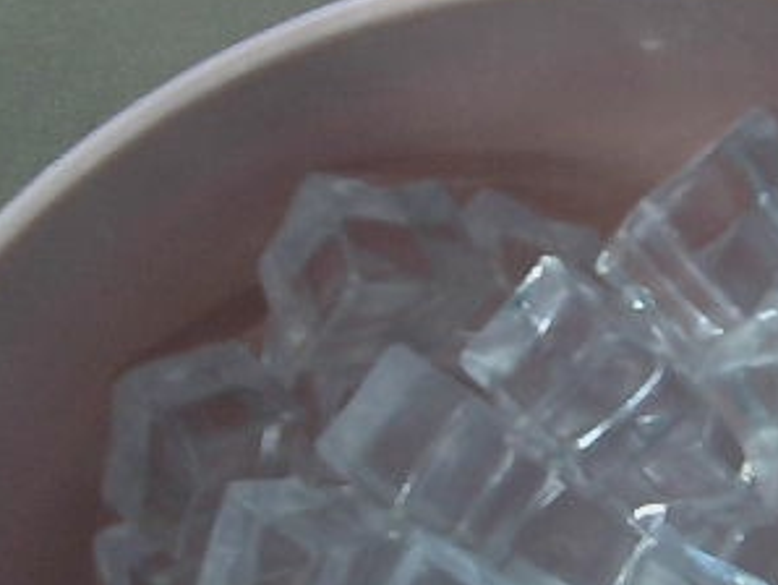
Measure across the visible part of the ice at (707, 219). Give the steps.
Real size ~ 1.9 cm
Opposite edges: (675, 178), (764, 291)
Size in pixels = sqrt((764 - 675)**2 + (291 - 178)**2) = 144 px
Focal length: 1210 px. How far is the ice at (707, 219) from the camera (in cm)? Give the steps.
Distance = focal length * real size / size in pixels = 1210 * 1.9 / 144 = 16.0 cm
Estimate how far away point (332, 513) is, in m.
0.17
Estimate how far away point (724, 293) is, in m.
0.16
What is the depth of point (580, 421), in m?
0.17
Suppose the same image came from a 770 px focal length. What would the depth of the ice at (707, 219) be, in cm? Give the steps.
Distance = focal length * real size / size in pixels = 770 * 1.9 / 144 = 10.2 cm
